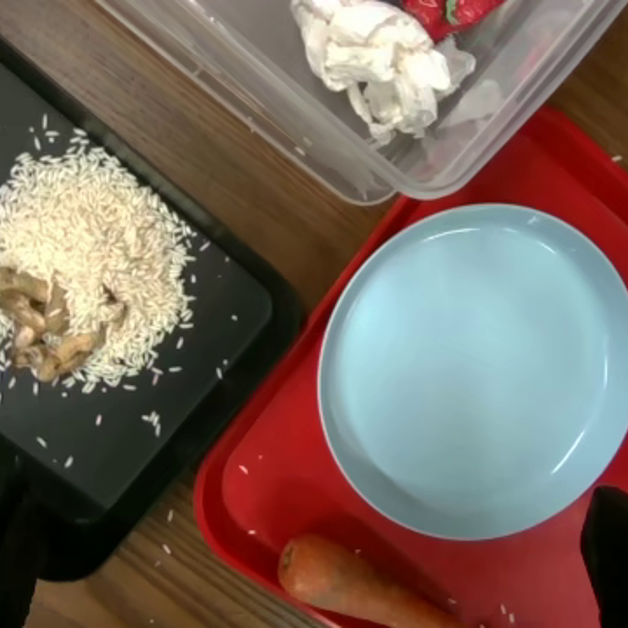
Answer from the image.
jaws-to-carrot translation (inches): 0.4 right / 7.1 down / 5.3 forward
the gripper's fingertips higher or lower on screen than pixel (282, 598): higher
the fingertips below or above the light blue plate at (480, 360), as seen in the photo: below
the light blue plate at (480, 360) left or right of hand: right
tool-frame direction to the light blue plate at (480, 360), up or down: down
